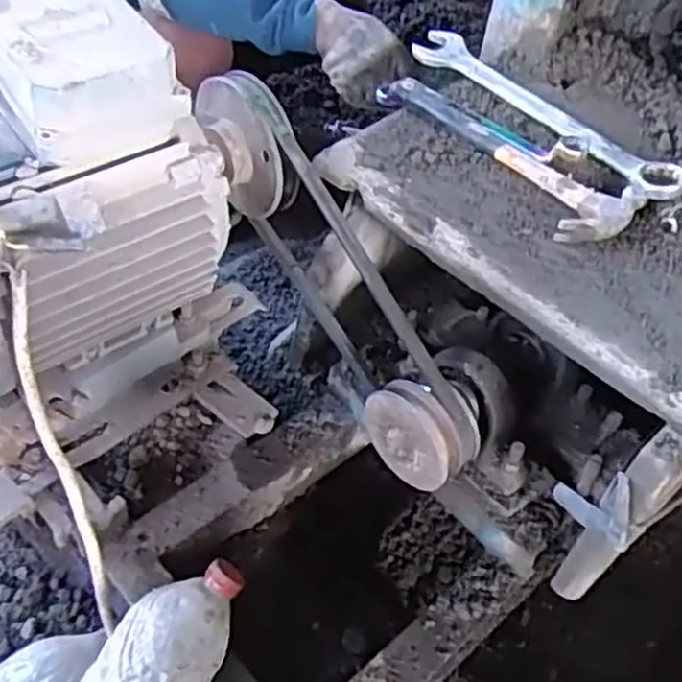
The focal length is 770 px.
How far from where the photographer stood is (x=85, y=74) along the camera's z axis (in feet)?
1.708

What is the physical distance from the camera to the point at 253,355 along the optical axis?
1.041 m

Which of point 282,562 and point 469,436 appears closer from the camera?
point 469,436

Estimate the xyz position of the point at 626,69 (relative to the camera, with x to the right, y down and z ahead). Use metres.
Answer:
(0.306, -0.291, 0.824)

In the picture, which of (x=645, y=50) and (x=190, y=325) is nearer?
(x=190, y=325)

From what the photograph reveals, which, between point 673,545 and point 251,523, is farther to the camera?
point 673,545

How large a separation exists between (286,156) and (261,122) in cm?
3.7

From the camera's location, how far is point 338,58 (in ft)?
3.339

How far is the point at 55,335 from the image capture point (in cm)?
58.8

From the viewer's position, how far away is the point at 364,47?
3.309 feet

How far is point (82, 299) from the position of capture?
1.912ft

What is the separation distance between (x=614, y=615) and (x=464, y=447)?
368mm

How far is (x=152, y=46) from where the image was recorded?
1.797 feet

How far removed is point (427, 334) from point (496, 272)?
23.6 cm

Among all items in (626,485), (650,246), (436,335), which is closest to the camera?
(626,485)

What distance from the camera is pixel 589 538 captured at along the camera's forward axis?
0.653 meters

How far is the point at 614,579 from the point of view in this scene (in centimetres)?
92.5

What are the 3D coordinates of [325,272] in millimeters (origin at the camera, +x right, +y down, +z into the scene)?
(-16, -71, 807)

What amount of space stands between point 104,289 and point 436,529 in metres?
0.561

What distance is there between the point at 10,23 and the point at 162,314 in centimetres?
26.1

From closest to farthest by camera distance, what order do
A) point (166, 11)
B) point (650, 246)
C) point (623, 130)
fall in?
point (650, 246) < point (623, 130) < point (166, 11)

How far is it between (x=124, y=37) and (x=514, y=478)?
0.501 meters

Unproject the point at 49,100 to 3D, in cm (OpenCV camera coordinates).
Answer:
(-19.3, -15.9, 50.7)
